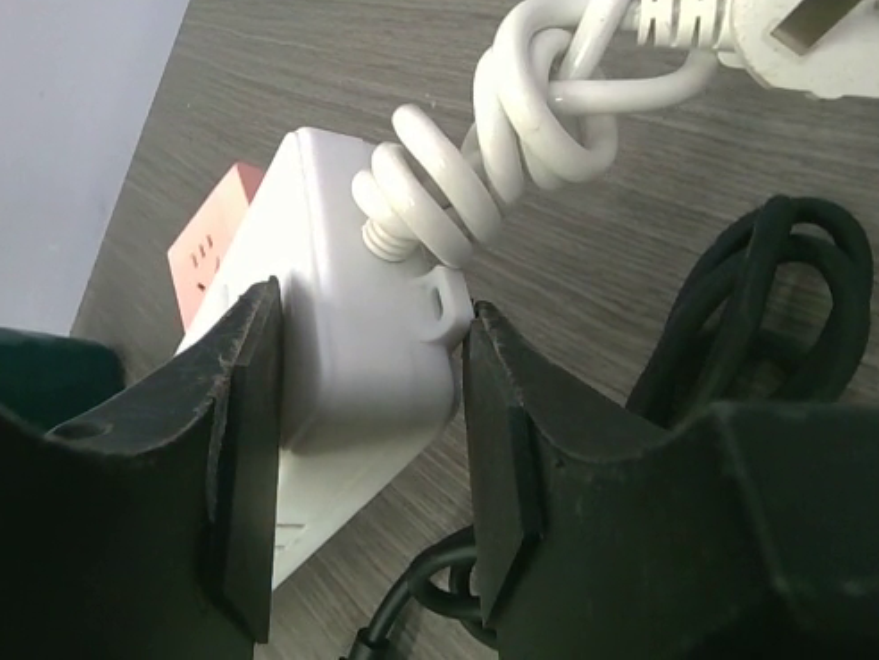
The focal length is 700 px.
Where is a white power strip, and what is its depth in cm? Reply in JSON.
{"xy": [374, 328], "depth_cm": 12.9}
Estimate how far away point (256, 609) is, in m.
0.10
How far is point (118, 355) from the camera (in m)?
0.46
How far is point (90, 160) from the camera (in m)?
0.56
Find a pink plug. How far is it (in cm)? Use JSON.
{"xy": [202, 244], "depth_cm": 29.5}
